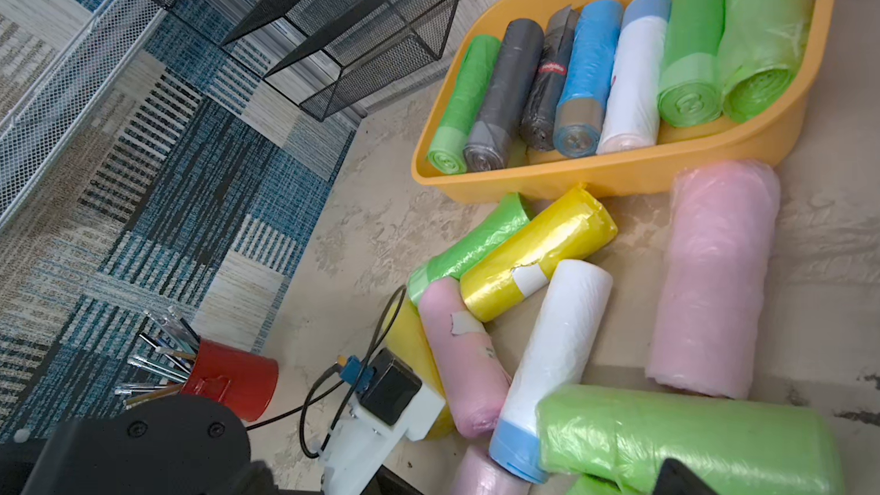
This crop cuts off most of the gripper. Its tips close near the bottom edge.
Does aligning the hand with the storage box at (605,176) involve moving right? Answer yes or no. Yes
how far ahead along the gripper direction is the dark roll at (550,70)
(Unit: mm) 374
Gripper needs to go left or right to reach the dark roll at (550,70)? right
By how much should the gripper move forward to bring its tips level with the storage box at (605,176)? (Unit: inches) 9.0
